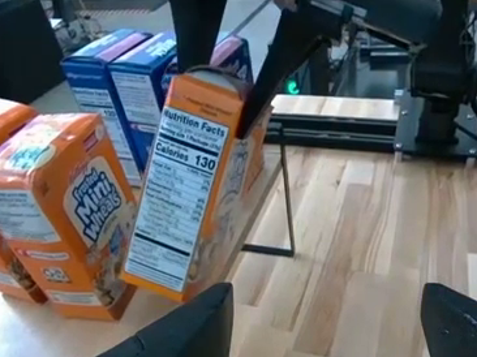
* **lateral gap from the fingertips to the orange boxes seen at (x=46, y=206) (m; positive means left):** 0.141
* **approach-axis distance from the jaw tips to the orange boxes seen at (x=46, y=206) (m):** 0.115
